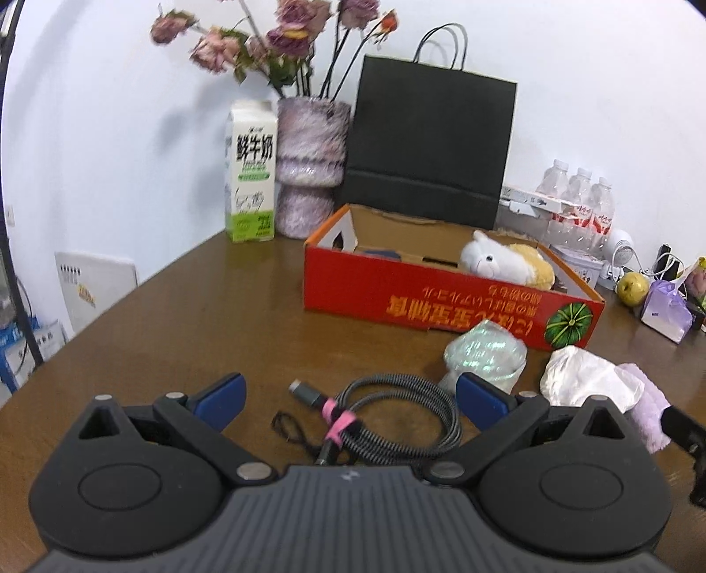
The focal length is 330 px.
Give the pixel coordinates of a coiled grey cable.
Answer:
[397, 418]

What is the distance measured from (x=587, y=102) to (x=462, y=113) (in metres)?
0.34

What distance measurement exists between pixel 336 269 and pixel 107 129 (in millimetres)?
789

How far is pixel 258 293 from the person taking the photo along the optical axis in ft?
1.19

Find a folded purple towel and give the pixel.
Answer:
(648,405)

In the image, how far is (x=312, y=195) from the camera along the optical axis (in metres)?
0.53

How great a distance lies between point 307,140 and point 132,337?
0.38 m

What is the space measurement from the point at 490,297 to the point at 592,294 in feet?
0.47

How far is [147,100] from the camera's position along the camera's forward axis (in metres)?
0.56

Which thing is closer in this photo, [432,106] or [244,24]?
[432,106]

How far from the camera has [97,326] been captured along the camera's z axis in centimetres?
26.0

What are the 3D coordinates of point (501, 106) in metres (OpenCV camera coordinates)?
(0.236, -0.293, 0.414)

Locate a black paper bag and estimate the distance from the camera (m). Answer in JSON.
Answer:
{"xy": [428, 145], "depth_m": 0.467}

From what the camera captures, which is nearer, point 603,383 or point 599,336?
point 603,383

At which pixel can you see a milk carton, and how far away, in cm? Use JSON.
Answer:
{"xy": [251, 172], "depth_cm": 47.3}

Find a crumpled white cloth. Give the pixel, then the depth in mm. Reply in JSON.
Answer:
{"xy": [587, 374], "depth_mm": 232}

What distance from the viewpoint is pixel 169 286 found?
35.4cm

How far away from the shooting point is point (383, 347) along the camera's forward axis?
298 millimetres

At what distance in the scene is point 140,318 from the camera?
28.7cm

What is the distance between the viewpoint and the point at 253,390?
8.97 inches

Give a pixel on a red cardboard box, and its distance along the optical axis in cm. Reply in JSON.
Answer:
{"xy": [418, 303], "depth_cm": 31.5}

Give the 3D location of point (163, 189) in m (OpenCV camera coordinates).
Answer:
(-0.441, -0.248, 0.659)

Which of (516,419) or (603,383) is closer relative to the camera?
(516,419)
